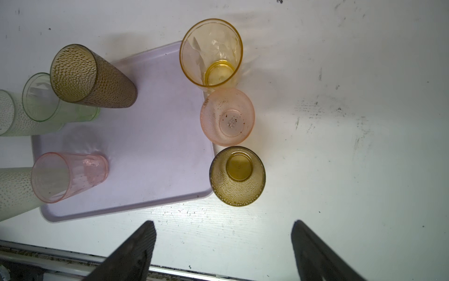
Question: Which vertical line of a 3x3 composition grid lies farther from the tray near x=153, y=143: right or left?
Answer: Right.

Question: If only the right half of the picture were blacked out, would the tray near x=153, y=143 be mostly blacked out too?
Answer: No.

